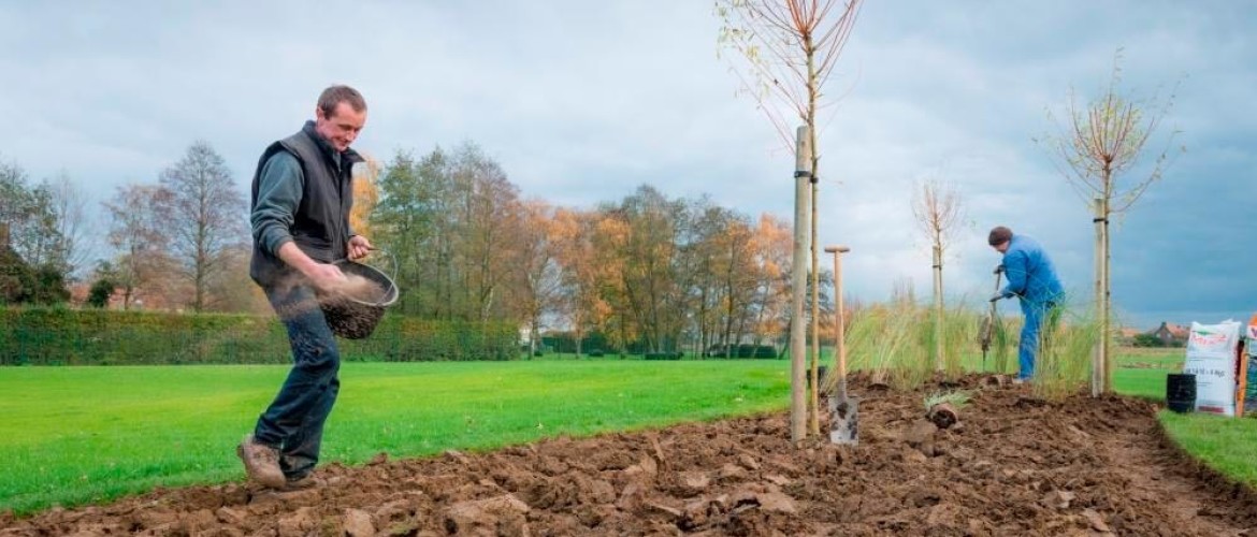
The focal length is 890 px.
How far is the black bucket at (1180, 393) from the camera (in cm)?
869.5
